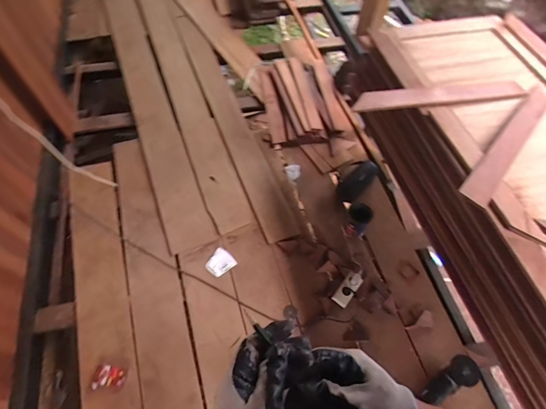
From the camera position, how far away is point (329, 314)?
1.289 meters

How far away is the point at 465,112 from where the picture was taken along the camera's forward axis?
0.986m

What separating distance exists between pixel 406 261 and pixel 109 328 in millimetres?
1226

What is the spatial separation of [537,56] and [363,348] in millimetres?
1329

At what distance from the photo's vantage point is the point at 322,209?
150.1 centimetres

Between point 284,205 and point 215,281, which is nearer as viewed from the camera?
point 215,281

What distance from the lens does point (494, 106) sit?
0.993m

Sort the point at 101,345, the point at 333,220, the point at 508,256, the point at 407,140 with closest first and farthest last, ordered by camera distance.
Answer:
the point at 508,256, the point at 407,140, the point at 101,345, the point at 333,220

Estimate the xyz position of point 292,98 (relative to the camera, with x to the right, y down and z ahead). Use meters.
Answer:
(0.108, -0.590, 1.834)

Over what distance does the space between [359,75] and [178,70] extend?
3.971 ft

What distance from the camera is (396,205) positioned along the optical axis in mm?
1612

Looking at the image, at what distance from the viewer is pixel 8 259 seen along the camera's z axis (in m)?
1.161

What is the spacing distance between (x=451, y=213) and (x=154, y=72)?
5.836 ft

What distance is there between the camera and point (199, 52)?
206.6cm

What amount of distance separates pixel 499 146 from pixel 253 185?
3.240ft

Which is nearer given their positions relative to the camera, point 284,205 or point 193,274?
point 193,274

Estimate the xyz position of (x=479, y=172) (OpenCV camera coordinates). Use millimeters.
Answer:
(524, -82, 834)

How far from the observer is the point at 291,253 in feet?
4.697

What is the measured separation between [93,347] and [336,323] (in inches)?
35.56

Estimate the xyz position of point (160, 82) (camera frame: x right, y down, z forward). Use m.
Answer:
(-0.650, -0.708, 1.910)

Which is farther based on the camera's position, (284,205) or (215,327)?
(284,205)

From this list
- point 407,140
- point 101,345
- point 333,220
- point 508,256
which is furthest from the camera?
point 333,220

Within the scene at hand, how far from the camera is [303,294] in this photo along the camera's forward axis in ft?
4.381
